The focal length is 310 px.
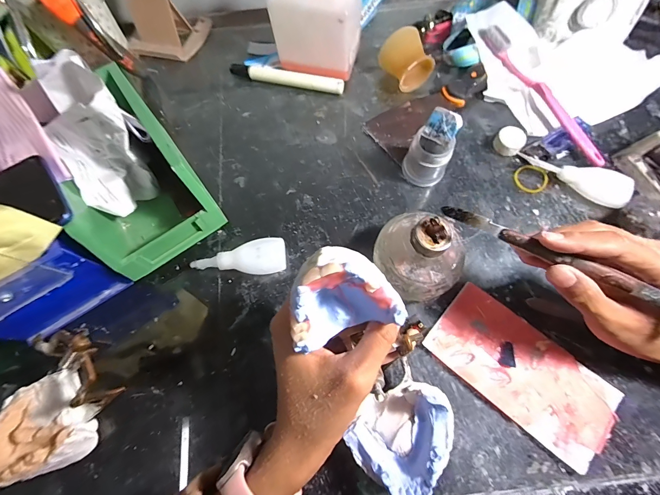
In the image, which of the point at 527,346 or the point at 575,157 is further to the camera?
the point at 575,157

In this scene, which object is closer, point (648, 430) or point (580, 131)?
point (648, 430)

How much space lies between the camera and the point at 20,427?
0.815 feet

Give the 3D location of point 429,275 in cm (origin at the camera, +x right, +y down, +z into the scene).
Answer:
(8.0, 2.3, 25.2)

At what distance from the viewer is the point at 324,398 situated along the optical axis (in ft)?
0.594

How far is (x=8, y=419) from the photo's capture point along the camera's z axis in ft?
0.814

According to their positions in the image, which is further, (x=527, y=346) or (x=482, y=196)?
(x=482, y=196)

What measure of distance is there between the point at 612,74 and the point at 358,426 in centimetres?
46.8

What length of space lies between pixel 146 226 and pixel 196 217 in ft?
0.260

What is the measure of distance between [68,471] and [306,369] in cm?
23.3

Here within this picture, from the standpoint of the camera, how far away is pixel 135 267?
11.00 inches

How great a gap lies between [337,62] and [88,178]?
0.286 meters

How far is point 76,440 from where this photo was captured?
244 mm

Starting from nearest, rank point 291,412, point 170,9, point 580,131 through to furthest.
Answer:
point 291,412, point 580,131, point 170,9

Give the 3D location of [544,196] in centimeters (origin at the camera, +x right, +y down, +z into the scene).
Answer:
(22.2, -5.2, 32.3)

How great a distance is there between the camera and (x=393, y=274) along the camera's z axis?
0.259 meters

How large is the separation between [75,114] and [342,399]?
31.0 cm

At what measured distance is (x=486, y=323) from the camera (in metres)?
0.279

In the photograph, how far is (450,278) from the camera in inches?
10.09

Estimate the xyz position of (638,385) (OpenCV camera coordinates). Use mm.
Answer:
(254, 114, 257)

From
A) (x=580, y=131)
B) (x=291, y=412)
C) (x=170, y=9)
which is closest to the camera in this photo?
(x=291, y=412)

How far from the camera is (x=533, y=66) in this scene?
367 millimetres

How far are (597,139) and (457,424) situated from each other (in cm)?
33.7
